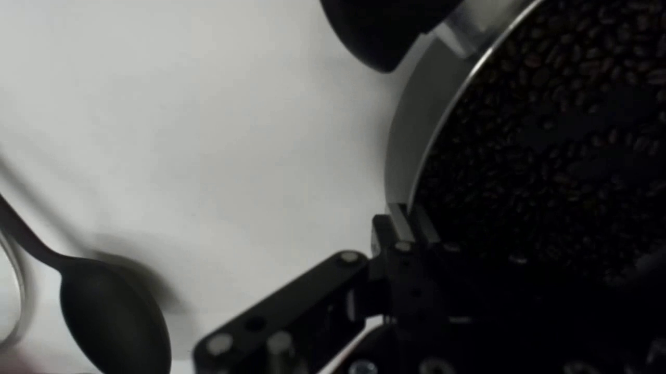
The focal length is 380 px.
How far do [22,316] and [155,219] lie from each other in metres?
0.16

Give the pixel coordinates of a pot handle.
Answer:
(384, 31)

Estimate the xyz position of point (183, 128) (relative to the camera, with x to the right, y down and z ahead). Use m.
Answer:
(-0.099, -0.040, 0.255)

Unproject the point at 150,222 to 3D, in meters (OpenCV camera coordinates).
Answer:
(-0.136, 0.026, 0.286)

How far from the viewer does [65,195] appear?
0.28m

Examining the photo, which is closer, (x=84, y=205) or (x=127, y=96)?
(x=127, y=96)

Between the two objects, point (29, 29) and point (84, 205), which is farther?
point (84, 205)

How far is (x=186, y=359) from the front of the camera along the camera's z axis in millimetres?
348

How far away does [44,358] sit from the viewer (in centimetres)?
34.7

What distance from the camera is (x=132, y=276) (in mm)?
295

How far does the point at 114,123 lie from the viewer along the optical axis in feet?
0.83

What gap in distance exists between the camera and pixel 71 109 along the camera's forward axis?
0.818ft

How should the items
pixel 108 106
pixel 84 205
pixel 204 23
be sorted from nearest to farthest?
pixel 204 23
pixel 108 106
pixel 84 205

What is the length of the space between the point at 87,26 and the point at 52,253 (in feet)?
0.52

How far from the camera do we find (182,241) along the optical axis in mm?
293

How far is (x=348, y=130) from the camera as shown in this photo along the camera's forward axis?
0.26 metres

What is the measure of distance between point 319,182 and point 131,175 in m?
0.13

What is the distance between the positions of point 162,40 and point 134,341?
0.731ft
